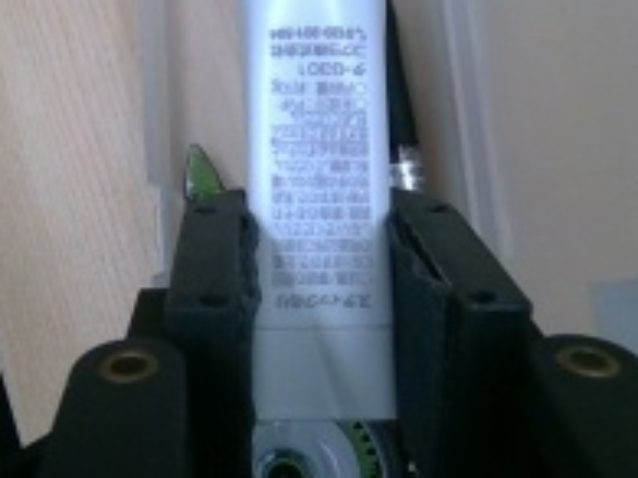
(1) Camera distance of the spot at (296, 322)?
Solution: That's 0.090 meters.
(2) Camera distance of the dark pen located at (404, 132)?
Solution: That's 0.170 meters.
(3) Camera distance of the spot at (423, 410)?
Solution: That's 0.082 meters.
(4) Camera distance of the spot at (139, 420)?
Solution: That's 0.061 meters.
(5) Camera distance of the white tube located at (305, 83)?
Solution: That's 0.092 meters.
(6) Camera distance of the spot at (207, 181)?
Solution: That's 0.170 meters.
